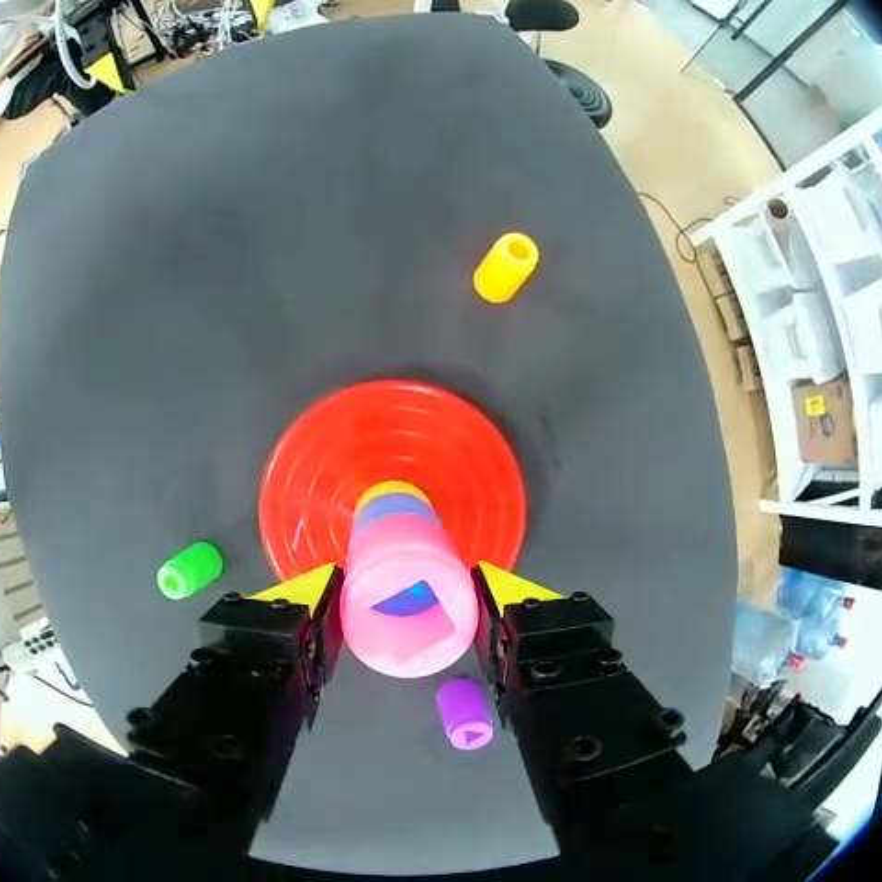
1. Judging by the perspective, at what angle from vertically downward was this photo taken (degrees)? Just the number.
8
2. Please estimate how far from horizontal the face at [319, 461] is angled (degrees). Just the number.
3
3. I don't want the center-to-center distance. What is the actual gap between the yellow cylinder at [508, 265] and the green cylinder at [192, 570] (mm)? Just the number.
252
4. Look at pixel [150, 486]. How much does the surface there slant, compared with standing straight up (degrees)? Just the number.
90
